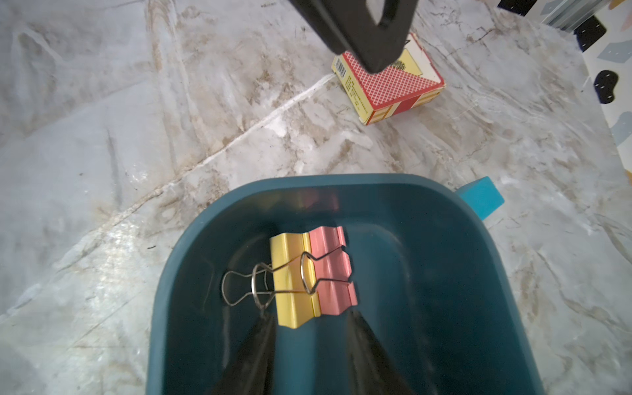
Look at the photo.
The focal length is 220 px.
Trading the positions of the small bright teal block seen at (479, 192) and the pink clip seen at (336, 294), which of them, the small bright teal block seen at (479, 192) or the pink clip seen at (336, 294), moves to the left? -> The small bright teal block.
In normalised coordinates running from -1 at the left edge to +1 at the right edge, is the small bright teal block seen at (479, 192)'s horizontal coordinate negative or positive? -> Positive.
